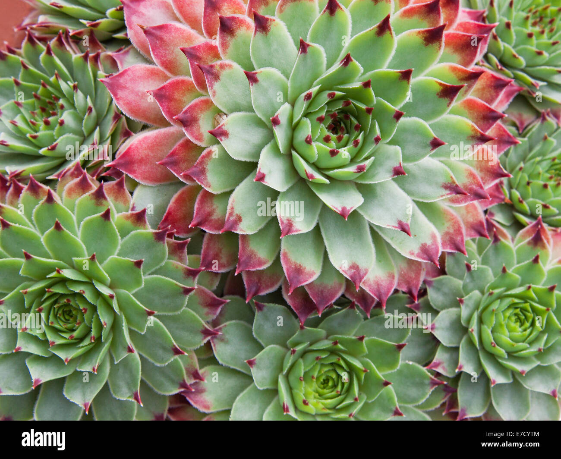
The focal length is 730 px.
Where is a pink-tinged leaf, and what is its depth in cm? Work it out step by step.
Location: (347, 244)
Edges: (326, 206), (363, 279)
Size in pixels = sqrt((363 - 326)^2 + (279 - 206)^2) = 82 px
Physical size: about 2.1 cm
Depth = focal length * physical size / size in pixels = 730 * 2.1 / 82 = 18.7 cm
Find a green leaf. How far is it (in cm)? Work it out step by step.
Location: (162, 292)
Edges: (134, 292), (186, 297)
Size in pixels = sqrt((186 - 134)^2 + (297 - 292)^2) = 52 px
Physical size: about 1.3 cm
Depth = focal length * physical size / size in pixels = 730 * 1.3 / 52 = 18.2 cm
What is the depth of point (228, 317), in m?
0.200
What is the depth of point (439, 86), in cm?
18.0
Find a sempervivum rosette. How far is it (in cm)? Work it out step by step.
Location: (308, 369)
Edges: (201, 369), (441, 382)
Size in pixels = sqrt((441 - 201)^2 + (382 - 369)^2) = 240 px
Physical size: about 6.5 cm
Depth = focal length * physical size / size in pixels = 730 * 6.5 / 240 = 19.8 cm
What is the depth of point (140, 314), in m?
0.179
